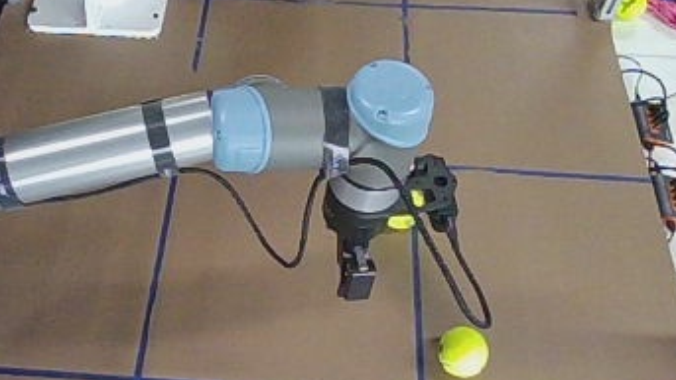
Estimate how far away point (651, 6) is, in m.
1.575
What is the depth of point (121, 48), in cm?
139.3
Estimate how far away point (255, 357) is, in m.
1.041
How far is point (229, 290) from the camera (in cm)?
110.2
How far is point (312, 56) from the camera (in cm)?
138.2
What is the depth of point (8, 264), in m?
1.126
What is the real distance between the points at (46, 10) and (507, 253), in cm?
97.4
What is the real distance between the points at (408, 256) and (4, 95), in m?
0.773
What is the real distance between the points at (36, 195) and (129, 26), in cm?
73.3
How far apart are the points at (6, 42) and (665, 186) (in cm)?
124.3
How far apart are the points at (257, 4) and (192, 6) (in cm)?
13.0
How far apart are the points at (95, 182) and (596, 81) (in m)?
0.997
